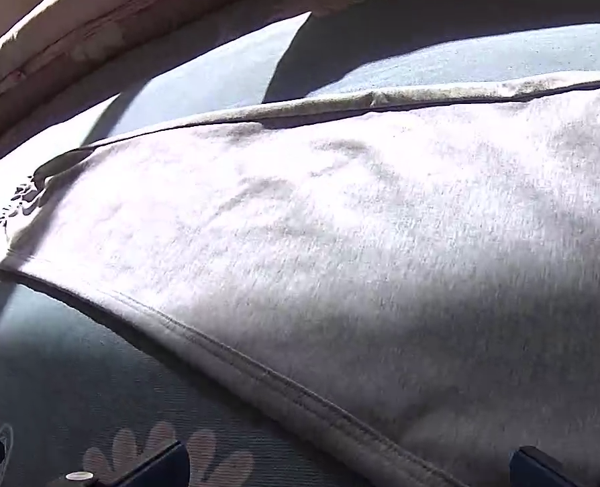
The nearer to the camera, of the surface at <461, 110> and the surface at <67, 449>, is the surface at <67, 449>.
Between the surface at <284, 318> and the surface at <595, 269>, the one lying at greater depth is the surface at <284, 318>.
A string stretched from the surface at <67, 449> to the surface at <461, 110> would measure 31.3 centimetres.
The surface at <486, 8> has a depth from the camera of 39.4 centimetres.
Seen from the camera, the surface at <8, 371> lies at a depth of 33.4 centimetres.
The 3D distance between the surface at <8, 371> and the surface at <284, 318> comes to 24.5 centimetres.
